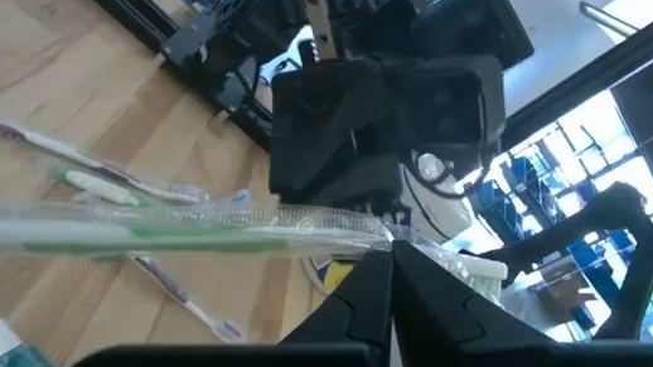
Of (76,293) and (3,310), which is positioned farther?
(76,293)

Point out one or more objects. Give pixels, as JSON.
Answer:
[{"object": "wrapped toothbrush", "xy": [177, 227]}]

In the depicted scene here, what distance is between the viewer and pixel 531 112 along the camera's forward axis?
581mm

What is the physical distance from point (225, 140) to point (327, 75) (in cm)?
38.6

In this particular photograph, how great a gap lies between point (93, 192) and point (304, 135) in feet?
0.859

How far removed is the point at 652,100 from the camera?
422.9 cm

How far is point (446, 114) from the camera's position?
0.222 meters

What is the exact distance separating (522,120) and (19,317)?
60.8cm

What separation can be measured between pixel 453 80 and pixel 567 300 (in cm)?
530.6

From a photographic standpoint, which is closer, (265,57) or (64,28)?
(64,28)

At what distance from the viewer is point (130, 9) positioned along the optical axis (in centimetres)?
53.1

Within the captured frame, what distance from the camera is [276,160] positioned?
179mm

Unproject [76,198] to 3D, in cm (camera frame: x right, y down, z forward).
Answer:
(-20.7, 1.2, 35.3)

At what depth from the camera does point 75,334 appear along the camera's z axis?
0.974 feet

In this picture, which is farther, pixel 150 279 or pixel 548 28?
pixel 548 28

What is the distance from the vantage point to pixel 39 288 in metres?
0.297

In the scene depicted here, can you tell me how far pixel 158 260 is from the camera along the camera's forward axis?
1.249 ft

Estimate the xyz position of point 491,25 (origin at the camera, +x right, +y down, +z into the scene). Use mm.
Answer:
(104, -100, 249)
